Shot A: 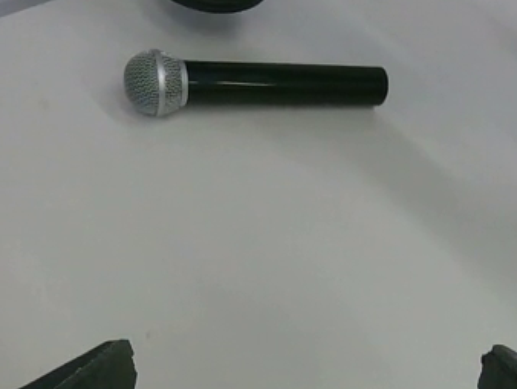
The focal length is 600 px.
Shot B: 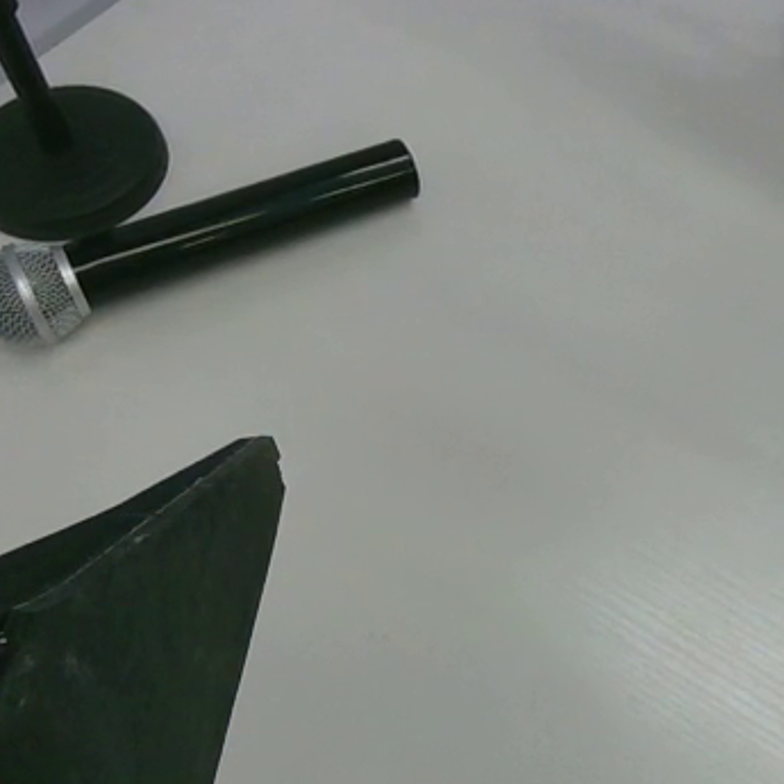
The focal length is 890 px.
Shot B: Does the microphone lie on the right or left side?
left

